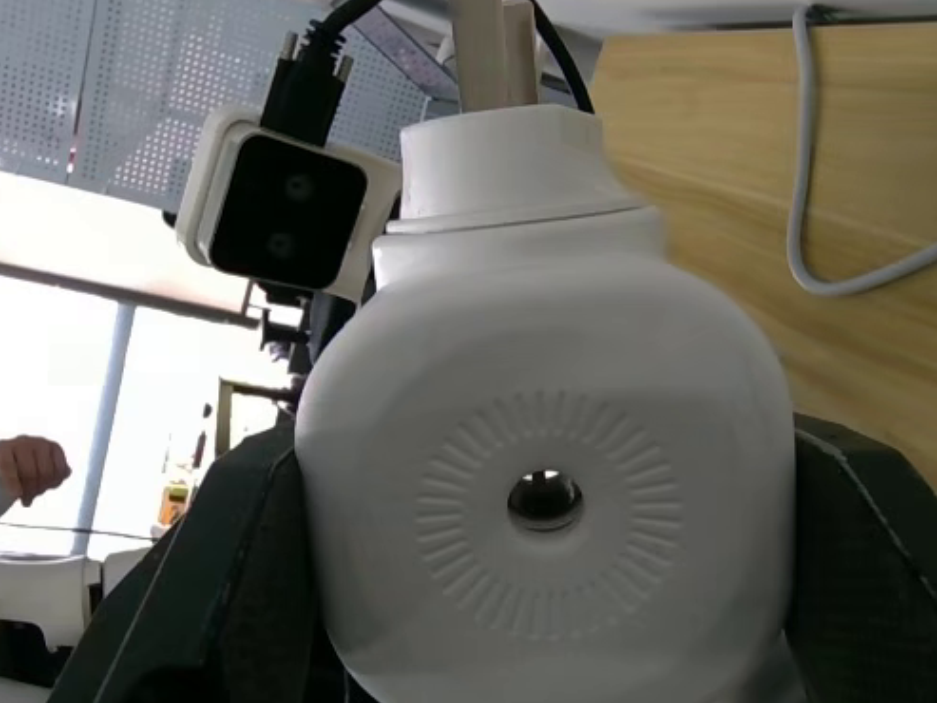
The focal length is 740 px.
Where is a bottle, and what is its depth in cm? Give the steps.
Pixel: (546, 430)
Edges: (298, 436), (789, 402)
Size in pixels = √((789 − 298)² + (436 − 402)²) = 492 px
True size ≈ 5.5 cm
Distance = focal length × true size / size in pixels = 740 × 5.5 / 492 = 8.3 cm
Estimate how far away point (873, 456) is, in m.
0.077
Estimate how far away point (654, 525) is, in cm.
8.3
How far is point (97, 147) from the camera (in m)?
1.376
